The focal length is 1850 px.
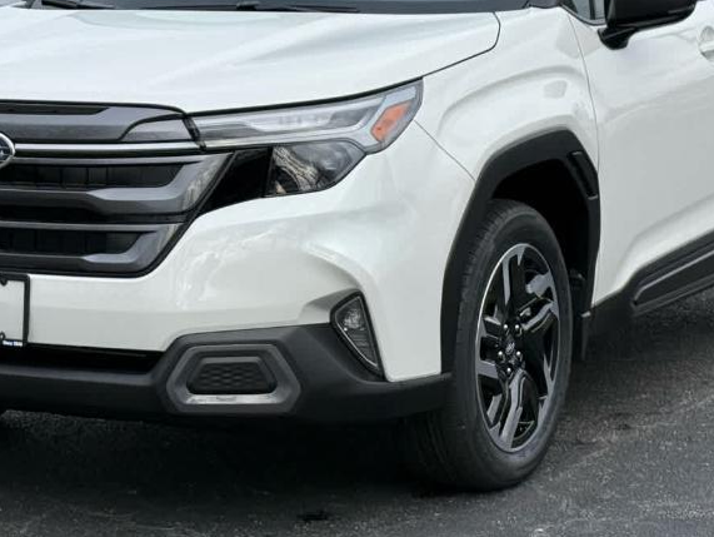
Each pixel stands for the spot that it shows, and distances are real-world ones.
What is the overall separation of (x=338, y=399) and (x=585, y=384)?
2.08 metres

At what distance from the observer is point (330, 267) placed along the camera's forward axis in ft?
13.3

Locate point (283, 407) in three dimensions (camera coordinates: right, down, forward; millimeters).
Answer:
(-165, 309, 4132)

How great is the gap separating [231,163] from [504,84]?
880mm

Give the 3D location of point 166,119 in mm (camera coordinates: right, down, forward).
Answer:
(-418, -327, 4049)

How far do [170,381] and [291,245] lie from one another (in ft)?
1.33

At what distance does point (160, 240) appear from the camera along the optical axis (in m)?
4.05

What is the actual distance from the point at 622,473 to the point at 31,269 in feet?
5.88

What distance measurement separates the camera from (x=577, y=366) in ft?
20.8

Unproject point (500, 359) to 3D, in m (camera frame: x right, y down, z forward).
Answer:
(0.37, 0.23, 4.74)

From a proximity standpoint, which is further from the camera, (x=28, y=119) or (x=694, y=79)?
(x=694, y=79)

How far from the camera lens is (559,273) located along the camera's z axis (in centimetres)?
493

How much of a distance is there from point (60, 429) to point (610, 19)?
1982 mm

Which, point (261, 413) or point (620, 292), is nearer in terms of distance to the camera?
point (261, 413)

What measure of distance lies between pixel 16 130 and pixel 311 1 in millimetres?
1223

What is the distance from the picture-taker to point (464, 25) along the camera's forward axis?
4.64 m

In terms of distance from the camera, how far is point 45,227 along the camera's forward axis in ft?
13.5

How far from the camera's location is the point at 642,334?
694 cm

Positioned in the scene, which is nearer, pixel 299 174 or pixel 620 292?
pixel 299 174

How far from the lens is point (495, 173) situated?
4.48m

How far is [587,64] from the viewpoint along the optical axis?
4994 mm
